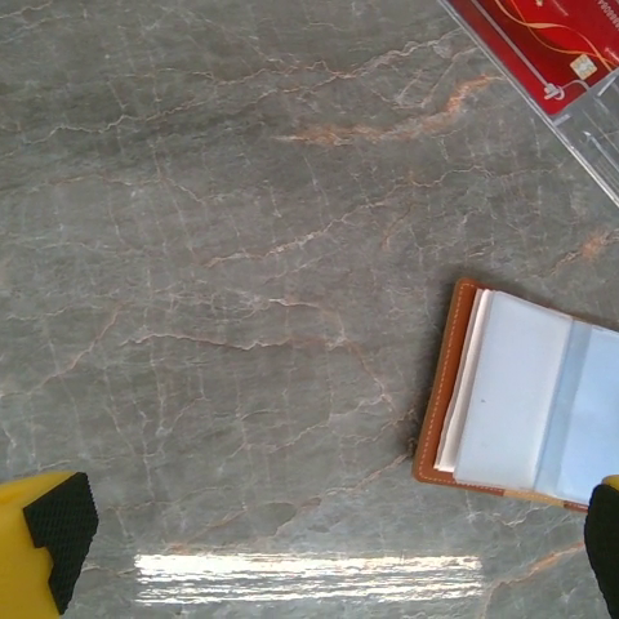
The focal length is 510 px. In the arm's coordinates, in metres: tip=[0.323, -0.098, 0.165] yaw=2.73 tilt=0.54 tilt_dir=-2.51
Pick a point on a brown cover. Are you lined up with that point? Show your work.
Brown cover: pixel (424, 471)
Spot straight below the gripper: (251, 387)
Gap right in the image ≈ 0.081 m
Gap up in the image ≈ -0.042 m
Image right, in the arm's axes = (cos(yaw), sin(yaw)) = (cos(2.73), sin(2.73)) = (-0.916, 0.400)
Image up, in the arm's axes = (-sin(yaw), cos(yaw)) = (-0.400, -0.916)
Move = gap right × image right + gap up × image up = 0.081 × (-0.916, 0.400) + (-0.042) × (-0.400, -0.916) = (-0.057, 0.071) m
New position = tip + move = (0.323, -0.098) + (-0.057, 0.071) = (0.266, -0.027) m
Distance to move = √((-0.057)² + 0.071²) = 0.091 m
Lined up (within 0.02 m)? 0.091 ≥ 0.02, so no
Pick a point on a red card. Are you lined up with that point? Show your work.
Red card: pixel (560, 45)
Spot straight below the gripper: (251, 387)
Gap right in the image ≈ 0.153 m
Gap up in the image ≈ 0.168 m
Image right, in the arm's axes = (cos(yaw), sin(yaw)) = (cos(2.73), sin(2.73)) = (-0.916, 0.400)
Image up, in the arm's axes = (-sin(yaw), cos(yaw)) = (-0.400, -0.916)
Move = gap right × image right + gap up × image up = 0.153 × (-0.916, 0.400) + 0.168 × (-0.400, -0.916) = (-0.207, -0.093) m
New position = tip + move = (0.323, -0.098) + (-0.207, -0.093) = (0.116, -0.191) m
Distance to move = √((-0.207)² + (-0.093)²) = 0.227 m
Lined up (within 0.02 m)? 0.227 ≥ 0.02, so no
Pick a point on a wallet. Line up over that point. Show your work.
Wallet: pixel (551, 402)
Spot straight below the gripper: (251, 387)
Gap right in the image ≈ 0.155 m
Gap up in the image ≈ -0.014 m
Image right, in the arm's axes = (cos(yaw), sin(yaw)) = (cos(2.73), sin(2.73)) = (-0.916, 0.400)
Image up, in the arm's axes = (-sin(yaw), cos(yaw)) = (-0.400, -0.916)
Move = gap right × image right + gap up × image up = 0.155 × (-0.916, 0.400) + (-0.014) × (-0.400, -0.916) = (-0.136, 0.075) m
New position = tip + move = (0.323, -0.098) + (-0.136, 0.075) = (0.187, -0.023) m
Distance to move = √((-0.136)² + 0.075²) = 0.155 m
Lined up already (within 0.02 m)? 0.155 ≥ 0.02, so no
